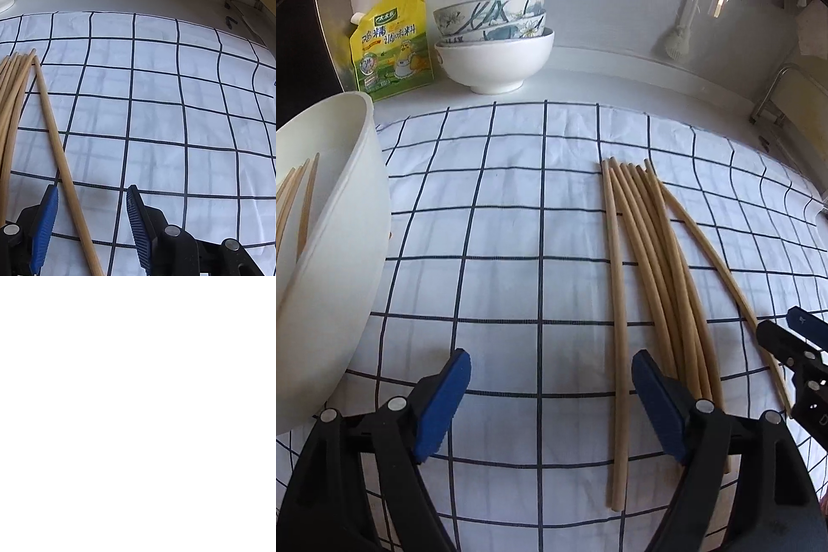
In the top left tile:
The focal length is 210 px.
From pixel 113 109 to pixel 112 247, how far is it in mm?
107

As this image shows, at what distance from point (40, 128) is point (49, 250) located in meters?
0.096

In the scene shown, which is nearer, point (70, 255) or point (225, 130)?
point (70, 255)

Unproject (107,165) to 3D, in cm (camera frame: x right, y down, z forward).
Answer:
(-2.2, 2.0, 14.7)

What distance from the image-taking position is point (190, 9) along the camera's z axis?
29.1 centimetres

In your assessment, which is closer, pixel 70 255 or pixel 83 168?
pixel 70 255

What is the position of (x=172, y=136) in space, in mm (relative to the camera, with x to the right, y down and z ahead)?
(28, -1, 164)

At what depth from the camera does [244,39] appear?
0.676 ft

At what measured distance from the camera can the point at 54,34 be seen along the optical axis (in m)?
0.199

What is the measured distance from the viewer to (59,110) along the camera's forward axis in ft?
0.536

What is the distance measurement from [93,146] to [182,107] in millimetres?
85

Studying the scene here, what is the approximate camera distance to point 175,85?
0.191m

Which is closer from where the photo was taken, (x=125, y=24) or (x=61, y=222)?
(x=61, y=222)

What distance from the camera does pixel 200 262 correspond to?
0.070m

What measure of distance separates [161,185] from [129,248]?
49mm

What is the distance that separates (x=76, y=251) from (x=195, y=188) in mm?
95

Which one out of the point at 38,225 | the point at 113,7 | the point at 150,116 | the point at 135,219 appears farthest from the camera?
the point at 113,7

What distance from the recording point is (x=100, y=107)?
0.169 metres

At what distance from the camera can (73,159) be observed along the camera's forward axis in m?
0.145

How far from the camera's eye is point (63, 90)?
17.4 centimetres

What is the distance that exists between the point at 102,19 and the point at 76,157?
0.502ft

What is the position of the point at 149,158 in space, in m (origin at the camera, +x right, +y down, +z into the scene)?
(0.009, 0.015, 0.153)

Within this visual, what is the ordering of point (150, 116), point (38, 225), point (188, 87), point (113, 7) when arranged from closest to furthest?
point (38, 225), point (150, 116), point (188, 87), point (113, 7)
